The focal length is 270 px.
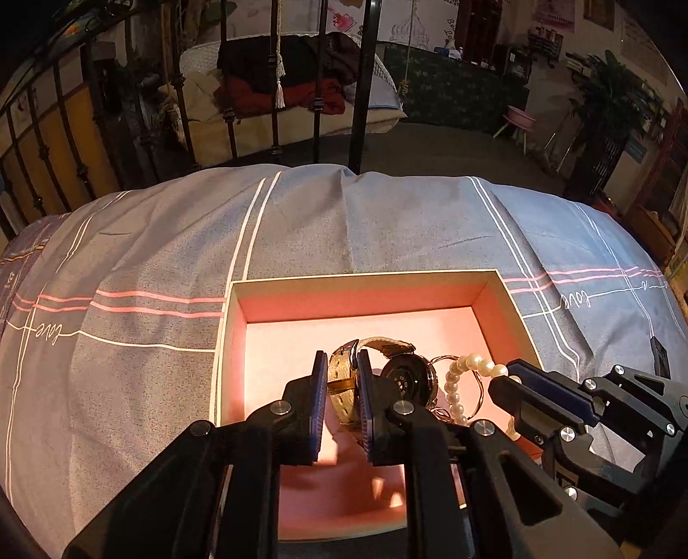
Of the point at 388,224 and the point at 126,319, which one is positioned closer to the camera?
the point at 126,319

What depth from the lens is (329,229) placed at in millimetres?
255

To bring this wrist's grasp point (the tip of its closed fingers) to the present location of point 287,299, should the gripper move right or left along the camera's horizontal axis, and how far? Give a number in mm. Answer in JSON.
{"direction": "left", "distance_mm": 38}

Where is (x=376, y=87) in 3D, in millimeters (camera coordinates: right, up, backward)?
(166, 1014, -1036)

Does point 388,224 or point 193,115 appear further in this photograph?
point 193,115

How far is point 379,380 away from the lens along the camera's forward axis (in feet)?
0.311

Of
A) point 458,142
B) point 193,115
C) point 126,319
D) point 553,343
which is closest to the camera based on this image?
point 126,319

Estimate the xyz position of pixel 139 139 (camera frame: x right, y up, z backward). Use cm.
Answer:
(-49.8, 36.9, -41.9)

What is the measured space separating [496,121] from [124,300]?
3.153 metres

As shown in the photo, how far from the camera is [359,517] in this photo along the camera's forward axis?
0.117 m

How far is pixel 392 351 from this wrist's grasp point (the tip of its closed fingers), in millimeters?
32

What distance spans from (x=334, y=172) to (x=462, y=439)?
0.339m

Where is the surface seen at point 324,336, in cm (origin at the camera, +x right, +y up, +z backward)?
(-1.4, -3.4, -19.4)

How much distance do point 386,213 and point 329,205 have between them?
2.48 inches

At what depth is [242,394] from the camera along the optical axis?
0.516 feet

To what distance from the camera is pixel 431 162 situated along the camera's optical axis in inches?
59.20

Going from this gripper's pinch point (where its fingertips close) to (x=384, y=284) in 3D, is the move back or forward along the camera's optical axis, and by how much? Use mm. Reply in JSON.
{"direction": "forward", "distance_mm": 49}

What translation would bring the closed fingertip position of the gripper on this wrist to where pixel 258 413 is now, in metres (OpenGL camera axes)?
(-0.027, -0.005, 0.055)

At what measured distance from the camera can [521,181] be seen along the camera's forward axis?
157.2cm

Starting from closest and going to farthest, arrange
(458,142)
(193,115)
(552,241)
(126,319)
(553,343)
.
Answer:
(126,319)
(553,343)
(552,241)
(193,115)
(458,142)

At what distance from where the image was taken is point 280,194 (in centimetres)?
27.9

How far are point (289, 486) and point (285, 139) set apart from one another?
1.169m

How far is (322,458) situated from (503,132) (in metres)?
3.163

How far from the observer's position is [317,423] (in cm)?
7.5

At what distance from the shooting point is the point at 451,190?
0.324 meters

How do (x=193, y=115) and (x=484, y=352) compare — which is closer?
(x=484, y=352)

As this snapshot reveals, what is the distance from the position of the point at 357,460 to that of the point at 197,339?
0.471 ft
